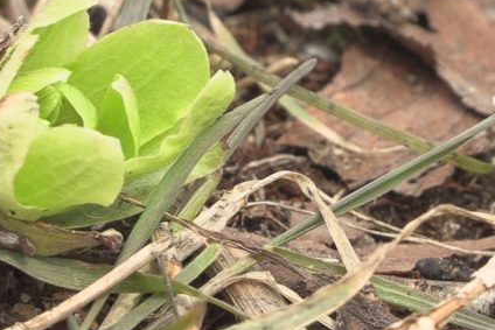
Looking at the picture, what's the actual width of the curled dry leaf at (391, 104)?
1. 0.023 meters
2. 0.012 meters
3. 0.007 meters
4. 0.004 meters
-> 1
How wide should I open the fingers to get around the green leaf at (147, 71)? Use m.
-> 0.015 meters
